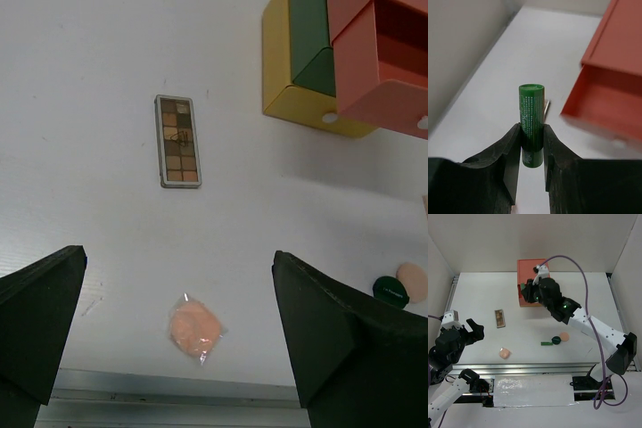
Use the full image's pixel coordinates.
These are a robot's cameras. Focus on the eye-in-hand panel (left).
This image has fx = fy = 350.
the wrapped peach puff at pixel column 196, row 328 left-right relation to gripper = Right
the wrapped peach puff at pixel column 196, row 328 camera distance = 40 centimeters
